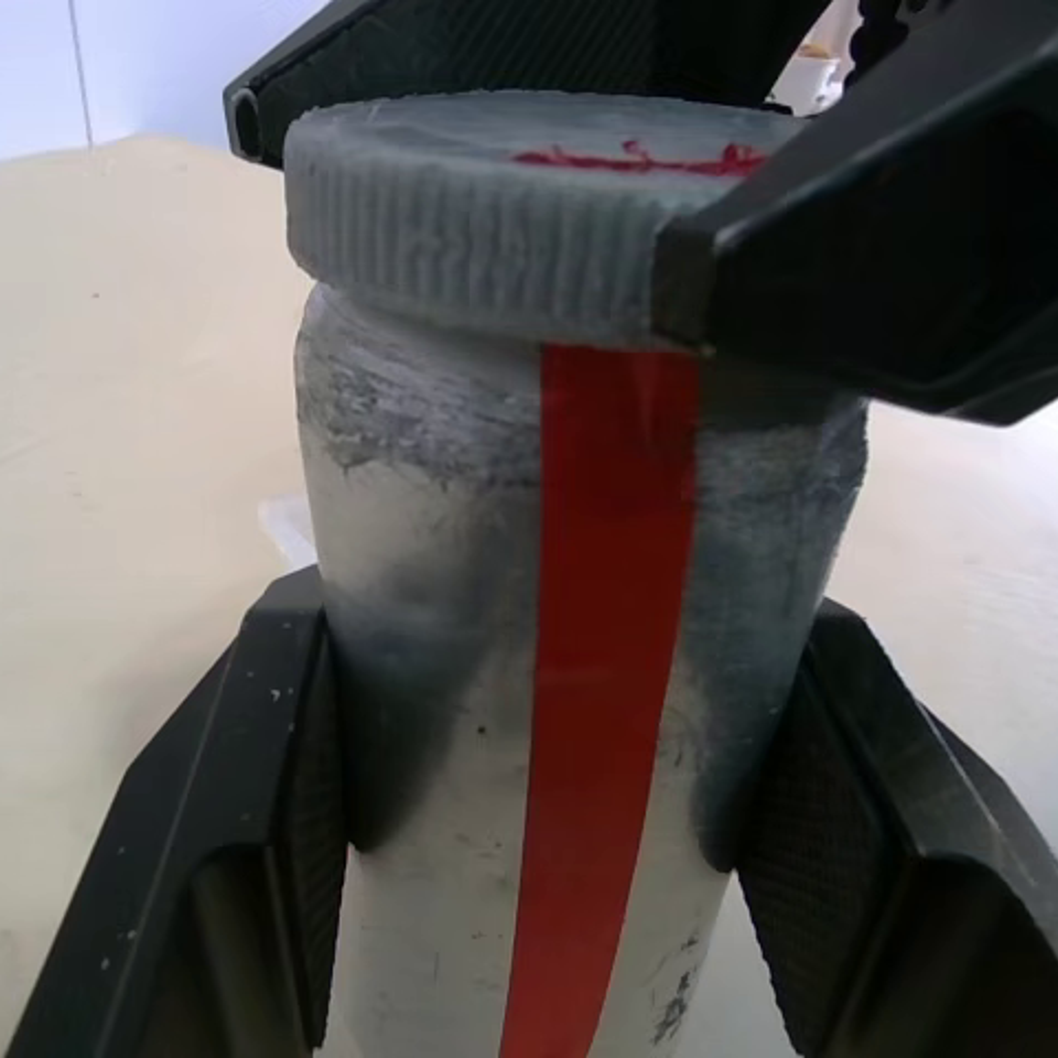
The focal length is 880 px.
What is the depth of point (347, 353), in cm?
6.1
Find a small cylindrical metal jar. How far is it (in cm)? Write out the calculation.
Location: (541, 871)
Endpoints: (324, 588), (829, 563)
Span in pixels = sqrt((829 - 324)^2 + (588 - 563)^2) = 506 px
Real span ≈ 3.8 cm
Depth = focal length * real span / span in pixels = 880 * 3.8 / 506 = 6.6 cm
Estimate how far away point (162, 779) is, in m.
0.061
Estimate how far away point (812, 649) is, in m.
0.071
